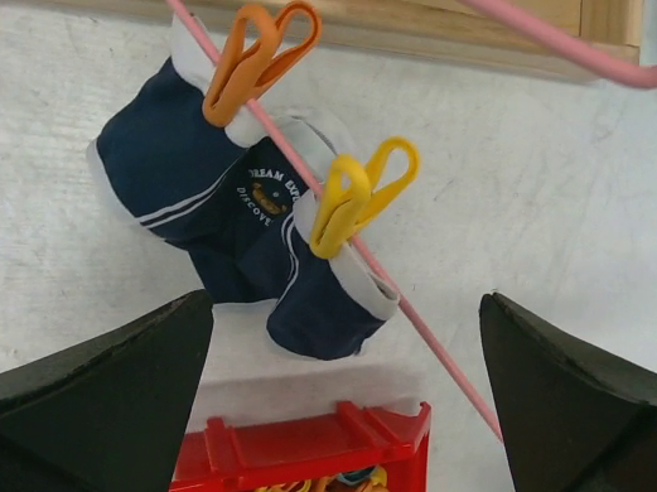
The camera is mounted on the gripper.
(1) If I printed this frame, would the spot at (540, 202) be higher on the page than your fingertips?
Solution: yes
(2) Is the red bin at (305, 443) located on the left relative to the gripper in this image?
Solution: yes
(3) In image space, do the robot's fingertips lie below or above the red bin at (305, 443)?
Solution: above
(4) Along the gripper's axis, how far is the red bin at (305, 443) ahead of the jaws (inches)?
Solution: 0.6 in
